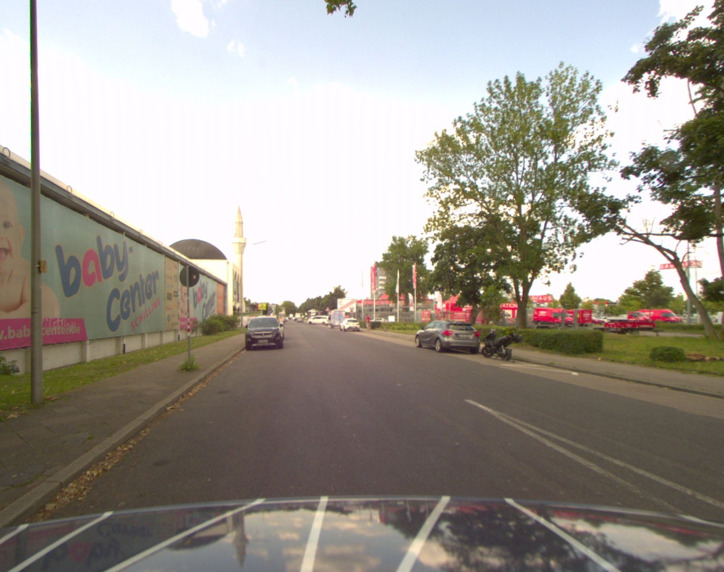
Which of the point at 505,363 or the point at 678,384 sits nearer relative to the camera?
the point at 678,384

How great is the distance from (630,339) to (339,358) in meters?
19.7

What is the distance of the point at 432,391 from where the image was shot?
25.9 ft

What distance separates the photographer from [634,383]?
956 centimetres

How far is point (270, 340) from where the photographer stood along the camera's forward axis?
16267 mm

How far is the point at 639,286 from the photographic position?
38.9 m

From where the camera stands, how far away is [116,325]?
61.5ft

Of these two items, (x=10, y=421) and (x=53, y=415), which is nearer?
(x=10, y=421)

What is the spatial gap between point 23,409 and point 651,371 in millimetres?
15405

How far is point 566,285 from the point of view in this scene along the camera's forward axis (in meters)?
57.9

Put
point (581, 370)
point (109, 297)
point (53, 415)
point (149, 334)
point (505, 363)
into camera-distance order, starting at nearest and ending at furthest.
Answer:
point (53, 415) → point (581, 370) → point (505, 363) → point (109, 297) → point (149, 334)

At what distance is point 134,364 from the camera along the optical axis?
1135 centimetres

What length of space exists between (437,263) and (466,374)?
26588mm

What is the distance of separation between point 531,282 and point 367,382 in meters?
24.0

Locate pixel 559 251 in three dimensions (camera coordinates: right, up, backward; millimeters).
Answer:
(16619, 2793, -33083)

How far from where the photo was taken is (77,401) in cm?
613

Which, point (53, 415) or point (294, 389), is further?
point (294, 389)

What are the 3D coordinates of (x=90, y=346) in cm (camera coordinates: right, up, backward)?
(-1367, -299, -1652)

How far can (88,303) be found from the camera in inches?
633

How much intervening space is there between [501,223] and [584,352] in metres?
18.2

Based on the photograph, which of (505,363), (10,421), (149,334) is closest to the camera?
(10,421)

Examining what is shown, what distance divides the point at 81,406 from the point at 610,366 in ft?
48.4

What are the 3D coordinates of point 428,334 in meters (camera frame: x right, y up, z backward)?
(3.06, -2.34, -17.38)
